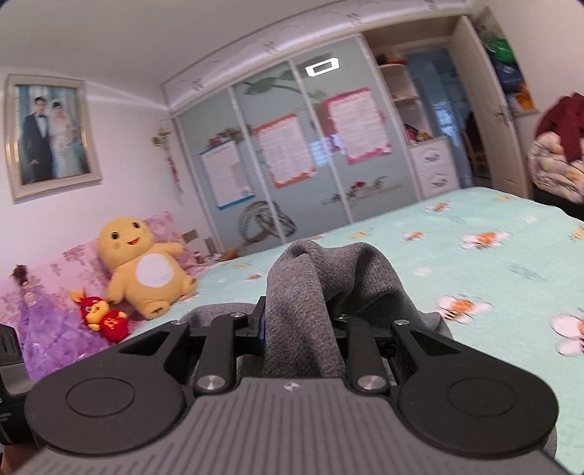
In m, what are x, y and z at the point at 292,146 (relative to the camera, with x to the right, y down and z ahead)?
(-0.017, -0.818, 2.333)

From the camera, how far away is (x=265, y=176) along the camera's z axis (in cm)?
245.9

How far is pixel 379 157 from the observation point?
2.182m

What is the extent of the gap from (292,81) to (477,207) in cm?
189.2

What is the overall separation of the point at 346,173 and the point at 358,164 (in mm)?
133

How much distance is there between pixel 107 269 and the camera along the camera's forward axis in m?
1.258

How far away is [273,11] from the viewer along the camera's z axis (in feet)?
5.850

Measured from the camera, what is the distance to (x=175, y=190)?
2299mm

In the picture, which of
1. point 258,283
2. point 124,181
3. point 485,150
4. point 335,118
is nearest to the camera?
point 258,283

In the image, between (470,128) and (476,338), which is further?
(470,128)

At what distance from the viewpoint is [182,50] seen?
191.8 cm

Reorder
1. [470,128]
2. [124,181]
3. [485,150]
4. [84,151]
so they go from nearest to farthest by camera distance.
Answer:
[84,151], [124,181], [485,150], [470,128]

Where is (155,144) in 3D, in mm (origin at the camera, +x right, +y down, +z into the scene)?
(-1256, -855, 2156)

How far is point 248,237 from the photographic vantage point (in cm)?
265.1

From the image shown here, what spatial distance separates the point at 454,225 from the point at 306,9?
2.297 meters

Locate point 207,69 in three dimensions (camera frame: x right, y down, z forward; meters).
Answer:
(-0.855, -1.672, 2.227)

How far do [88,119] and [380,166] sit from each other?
2.365 meters

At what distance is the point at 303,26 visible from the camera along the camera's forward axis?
76.17 inches

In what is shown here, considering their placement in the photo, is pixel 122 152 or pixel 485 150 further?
pixel 485 150

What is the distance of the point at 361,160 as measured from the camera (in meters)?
2.227

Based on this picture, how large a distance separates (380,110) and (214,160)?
5.239ft

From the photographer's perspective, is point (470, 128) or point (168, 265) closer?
point (168, 265)

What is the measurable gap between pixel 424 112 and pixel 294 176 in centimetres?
153.8
